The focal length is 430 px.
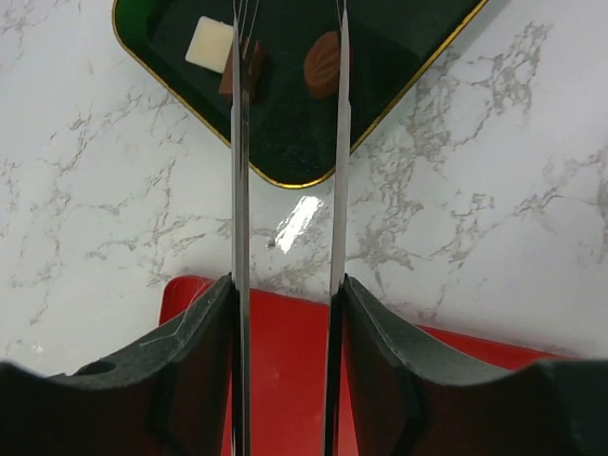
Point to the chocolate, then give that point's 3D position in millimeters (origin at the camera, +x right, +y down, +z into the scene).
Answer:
(322, 63), at (10, -91, 234)

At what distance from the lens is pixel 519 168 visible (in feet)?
0.748

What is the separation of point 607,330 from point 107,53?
34.6 centimetres

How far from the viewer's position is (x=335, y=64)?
232 millimetres

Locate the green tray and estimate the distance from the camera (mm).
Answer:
[425,33], 238 mm

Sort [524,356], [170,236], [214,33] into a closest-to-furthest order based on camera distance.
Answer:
[524,356] → [214,33] → [170,236]

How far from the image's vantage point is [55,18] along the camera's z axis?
0.980 feet

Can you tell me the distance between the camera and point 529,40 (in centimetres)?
22.8

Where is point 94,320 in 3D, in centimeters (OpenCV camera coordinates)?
(-14.5, 6.4, 28.8)

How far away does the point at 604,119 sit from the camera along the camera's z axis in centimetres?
21.9

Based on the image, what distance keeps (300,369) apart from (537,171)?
0.563ft

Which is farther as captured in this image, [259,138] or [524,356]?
[259,138]

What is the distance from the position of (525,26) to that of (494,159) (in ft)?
0.239

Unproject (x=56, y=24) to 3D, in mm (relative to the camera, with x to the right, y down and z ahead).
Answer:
(-179, -147, 298)

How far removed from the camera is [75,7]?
0.295m

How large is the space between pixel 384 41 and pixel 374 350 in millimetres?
206

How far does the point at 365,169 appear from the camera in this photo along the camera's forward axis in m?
0.247

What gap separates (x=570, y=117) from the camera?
0.730 ft

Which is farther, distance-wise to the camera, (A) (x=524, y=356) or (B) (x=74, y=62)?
(B) (x=74, y=62)
